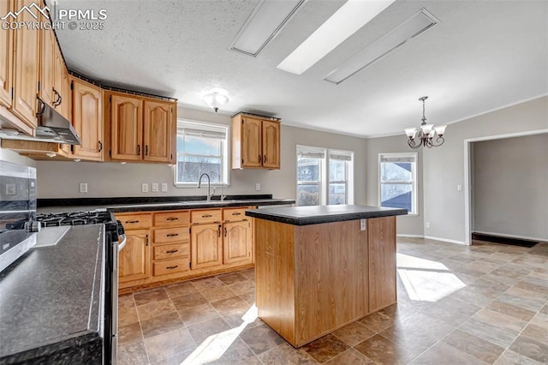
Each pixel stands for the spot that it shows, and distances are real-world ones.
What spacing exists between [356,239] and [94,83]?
3.18 metres

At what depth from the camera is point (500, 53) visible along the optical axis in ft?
9.63

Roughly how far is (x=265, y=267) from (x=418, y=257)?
3158 millimetres

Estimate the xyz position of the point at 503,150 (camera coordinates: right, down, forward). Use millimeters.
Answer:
(5115, -714, 5707)

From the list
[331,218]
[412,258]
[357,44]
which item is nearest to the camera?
[331,218]

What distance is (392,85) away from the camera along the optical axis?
3479 mm

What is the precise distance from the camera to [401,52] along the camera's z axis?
2.71 metres

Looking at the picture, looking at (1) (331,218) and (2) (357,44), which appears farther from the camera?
(2) (357,44)

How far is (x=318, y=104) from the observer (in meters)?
4.02

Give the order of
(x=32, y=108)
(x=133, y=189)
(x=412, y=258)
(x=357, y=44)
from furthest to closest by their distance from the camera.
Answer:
1. (x=412, y=258)
2. (x=133, y=189)
3. (x=357, y=44)
4. (x=32, y=108)

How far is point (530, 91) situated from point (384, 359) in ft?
15.7

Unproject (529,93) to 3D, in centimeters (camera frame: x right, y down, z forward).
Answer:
(413, -143, 414)

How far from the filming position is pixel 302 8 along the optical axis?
196cm

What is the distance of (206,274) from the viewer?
11.0ft

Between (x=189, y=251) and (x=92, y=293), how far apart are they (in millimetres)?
2631

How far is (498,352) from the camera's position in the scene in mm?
1824

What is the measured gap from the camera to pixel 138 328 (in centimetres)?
215

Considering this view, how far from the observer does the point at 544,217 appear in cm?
519

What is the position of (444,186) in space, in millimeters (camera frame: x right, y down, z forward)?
(3528, 80, 5297)

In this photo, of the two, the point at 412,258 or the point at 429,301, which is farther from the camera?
the point at 412,258

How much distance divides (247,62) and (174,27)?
80cm

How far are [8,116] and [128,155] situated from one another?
200 cm

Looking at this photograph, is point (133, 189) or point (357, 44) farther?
point (133, 189)
